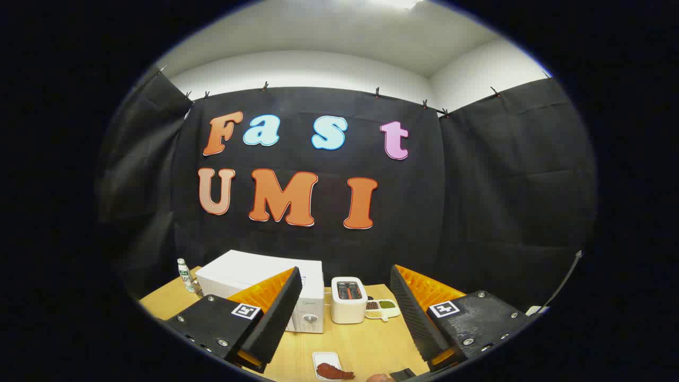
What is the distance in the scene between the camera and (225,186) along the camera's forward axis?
31.23 inches

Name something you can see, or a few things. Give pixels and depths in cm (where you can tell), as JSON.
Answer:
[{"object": "small white plate", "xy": [325, 356]}, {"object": "small plastic bottle", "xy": [185, 276]}, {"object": "wooden table", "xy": [365, 344]}, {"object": "dial", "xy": [312, 318], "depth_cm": 36.5}, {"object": "white microwave", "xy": [255, 281]}, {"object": "white toaster", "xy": [348, 300], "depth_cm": 45.7}]

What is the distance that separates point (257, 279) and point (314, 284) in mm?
165

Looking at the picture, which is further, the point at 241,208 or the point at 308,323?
the point at 241,208

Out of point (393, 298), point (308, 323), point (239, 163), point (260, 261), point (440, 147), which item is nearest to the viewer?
point (308, 323)

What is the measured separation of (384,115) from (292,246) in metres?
1.007

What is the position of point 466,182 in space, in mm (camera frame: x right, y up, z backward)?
(701, 105, -823)

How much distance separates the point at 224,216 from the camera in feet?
2.609

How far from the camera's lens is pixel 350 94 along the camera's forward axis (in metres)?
0.899

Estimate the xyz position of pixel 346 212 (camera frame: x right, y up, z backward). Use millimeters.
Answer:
(8, -84, -883)

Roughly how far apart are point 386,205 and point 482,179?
58.4cm

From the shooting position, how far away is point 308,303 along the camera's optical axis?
0.362 metres

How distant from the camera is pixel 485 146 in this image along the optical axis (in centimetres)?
70.1

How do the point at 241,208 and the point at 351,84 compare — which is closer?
the point at 241,208

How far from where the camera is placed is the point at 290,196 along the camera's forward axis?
840mm

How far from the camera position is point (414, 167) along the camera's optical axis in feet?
3.082

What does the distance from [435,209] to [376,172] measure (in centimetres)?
43.9

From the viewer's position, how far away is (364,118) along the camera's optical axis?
90.5 centimetres
